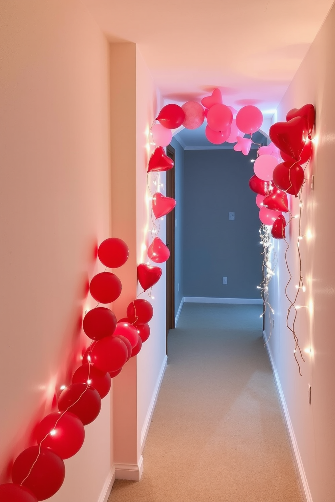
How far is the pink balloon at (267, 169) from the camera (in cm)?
294.3
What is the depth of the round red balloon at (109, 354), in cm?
174.9
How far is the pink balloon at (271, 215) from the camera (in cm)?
324.8
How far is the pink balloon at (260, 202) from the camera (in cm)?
361.7
